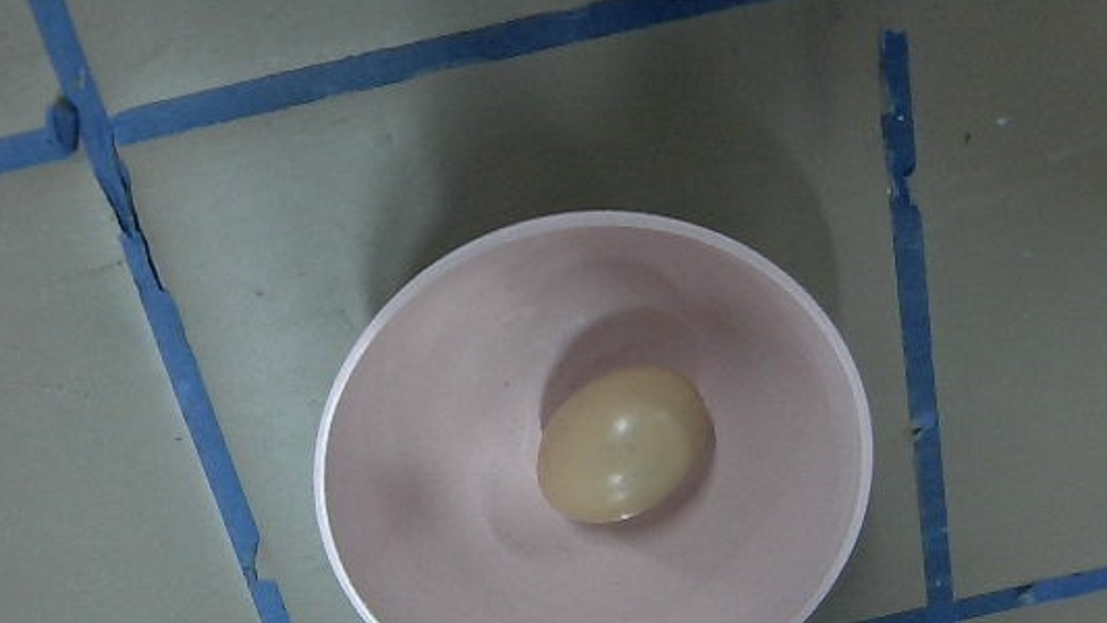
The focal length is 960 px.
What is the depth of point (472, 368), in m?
0.31
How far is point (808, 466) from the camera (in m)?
0.28
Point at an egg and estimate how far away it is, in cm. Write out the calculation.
Pixel: (628, 437)
Opposite edges: (541, 485), (703, 404)
Size in pixels = √((703 - 541)² + (485 - 404)²) = 181 px
Actual size ≈ 5.6 cm
Depth = focal length · actual size / size in pixels = 960 · 5.6 / 181 = 29.7 cm
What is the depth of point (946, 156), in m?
0.31
